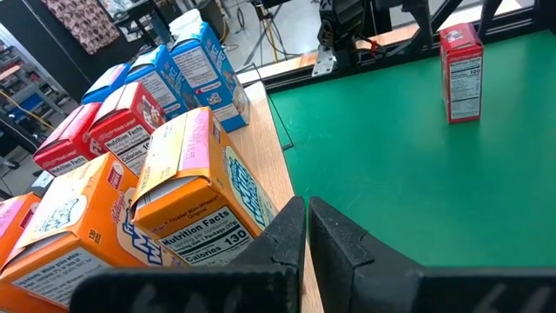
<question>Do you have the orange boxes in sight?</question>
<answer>yes</answer>
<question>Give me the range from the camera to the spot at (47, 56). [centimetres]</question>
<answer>about 445.2 centimetres</answer>
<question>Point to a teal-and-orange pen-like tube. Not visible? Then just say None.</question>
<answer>None</answer>
